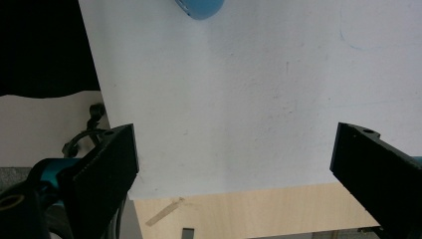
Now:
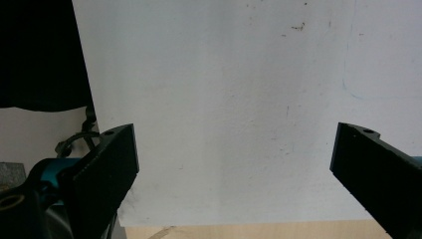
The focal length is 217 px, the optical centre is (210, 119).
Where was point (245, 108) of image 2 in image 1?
[245, 66]
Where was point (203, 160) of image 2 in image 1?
[207, 124]
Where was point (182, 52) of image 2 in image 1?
[180, 12]
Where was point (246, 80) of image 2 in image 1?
[244, 37]
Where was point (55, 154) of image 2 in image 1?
[61, 155]
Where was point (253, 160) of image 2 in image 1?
[257, 121]
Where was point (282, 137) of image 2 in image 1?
[284, 95]
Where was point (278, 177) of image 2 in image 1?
[283, 138]
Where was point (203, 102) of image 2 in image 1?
[203, 62]
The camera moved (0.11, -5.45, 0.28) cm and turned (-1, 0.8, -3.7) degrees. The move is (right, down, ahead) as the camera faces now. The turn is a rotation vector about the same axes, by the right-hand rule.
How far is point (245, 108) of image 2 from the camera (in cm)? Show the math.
Same point in image 1: (245, 66)
Lens distortion: small
Corrected for the turn = (245, 66) rotated by (1, -0.8, 3.7) degrees = (246, 64)
Parallax in y = 64 − 108 = -44 px
Pixels from centre = 64 − 119 = -55 px
Depth = (focal length × move down − pixels from centre × move ahead) ÷ parallax = (217 × (-5.45) − (-55) × 0.28) ÷ (-44) = (-1182.65 − (-15.4)) ÷ (-44) = -1167.25 ÷ (-44) = 26.5 cm
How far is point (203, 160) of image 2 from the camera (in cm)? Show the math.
Same point in image 1: (207, 124)
Lens distortion: small
Corrected for the turn = (207, 124) rotated by (1, -0.8, 3.7) degrees = (204, 120)
Parallax in y = 120 − 160 = -40 px
Pixels from centre = 120 − 119 = 1 px
Depth = (focal length × move down − pixels from centre × move ahead) ÷ parallax = (217 × (-5.45) − 1 × 0.28) ÷ (-40) = (-1182.65 − 0.28) ÷ (-40) = -1182.93 ÷ (-40) = 29.6 cm
